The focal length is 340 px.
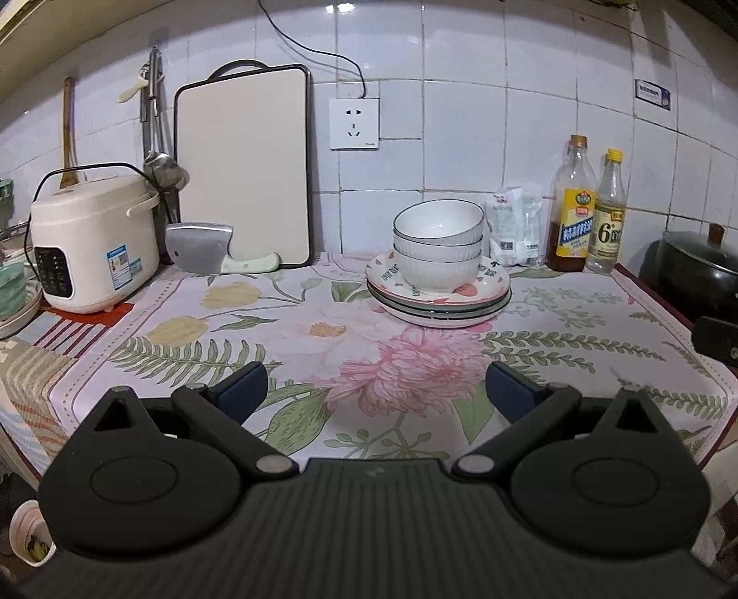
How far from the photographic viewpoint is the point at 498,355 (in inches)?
14.46

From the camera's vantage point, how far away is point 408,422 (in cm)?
28.7

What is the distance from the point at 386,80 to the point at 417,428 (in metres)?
0.539

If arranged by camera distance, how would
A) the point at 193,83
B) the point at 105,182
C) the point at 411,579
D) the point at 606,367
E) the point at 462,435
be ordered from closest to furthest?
1. the point at 411,579
2. the point at 462,435
3. the point at 606,367
4. the point at 105,182
5. the point at 193,83

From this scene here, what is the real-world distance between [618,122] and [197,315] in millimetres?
848

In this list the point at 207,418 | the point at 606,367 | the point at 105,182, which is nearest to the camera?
the point at 207,418

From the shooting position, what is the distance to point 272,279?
56.0 centimetres

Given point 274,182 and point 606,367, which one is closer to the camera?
point 606,367

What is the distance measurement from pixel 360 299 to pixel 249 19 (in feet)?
1.835

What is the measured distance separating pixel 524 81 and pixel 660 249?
0.427 meters

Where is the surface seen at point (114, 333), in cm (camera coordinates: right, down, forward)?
(-38.2, 7.2, 40.0)

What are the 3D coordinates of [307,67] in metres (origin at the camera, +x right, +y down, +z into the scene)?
(-0.112, -0.377, 0.503)

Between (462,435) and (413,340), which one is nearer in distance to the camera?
(462,435)

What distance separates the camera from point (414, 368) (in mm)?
356

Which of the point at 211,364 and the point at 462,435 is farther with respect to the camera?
the point at 211,364

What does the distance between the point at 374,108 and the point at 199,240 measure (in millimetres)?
401

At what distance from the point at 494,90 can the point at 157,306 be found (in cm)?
68.3

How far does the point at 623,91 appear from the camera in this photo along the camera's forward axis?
47.7 centimetres

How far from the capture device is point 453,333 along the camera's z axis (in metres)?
0.415

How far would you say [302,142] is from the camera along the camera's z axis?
544 mm

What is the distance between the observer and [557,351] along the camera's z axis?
0.367 m

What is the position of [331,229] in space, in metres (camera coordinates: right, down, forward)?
(-0.078, -0.105, 0.644)

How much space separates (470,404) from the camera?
0.993 feet
